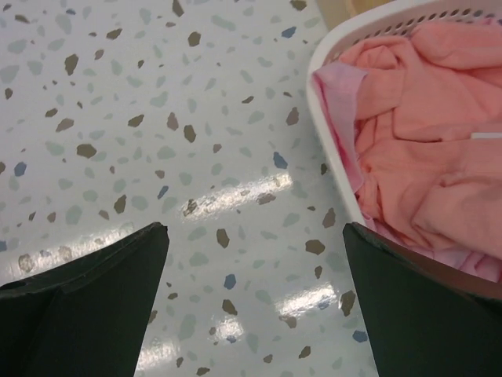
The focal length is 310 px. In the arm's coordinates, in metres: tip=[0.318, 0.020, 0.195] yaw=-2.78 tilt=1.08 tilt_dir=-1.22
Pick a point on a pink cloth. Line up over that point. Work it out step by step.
Pink cloth: pixel (431, 86)
Where the gripper would land: (252, 244)
Offset right in the image ≈ 0.161 m
Offset up in the image ≈ 0.137 m
Image right, in the arm's axes = (cos(yaw), sin(yaw)) = (cos(-2.78), sin(-2.78)) = (-0.935, -0.354)
Image up, in the arm's axes = (-sin(yaw), cos(yaw)) = (0.354, -0.935)
Move = offset right × image right + offset up × image up = 0.161 × (-0.935, -0.354) + 0.137 × (0.354, -0.935) = (-0.102, -0.185) m
Target = tip + move = (0.318, 0.020) + (-0.102, -0.185) = (0.216, -0.165) m
Length of the move = √((-0.102)² + (-0.185)²) = 0.211 m
Already lined up (within 0.02 m)? 0.211 ≥ 0.02, so no
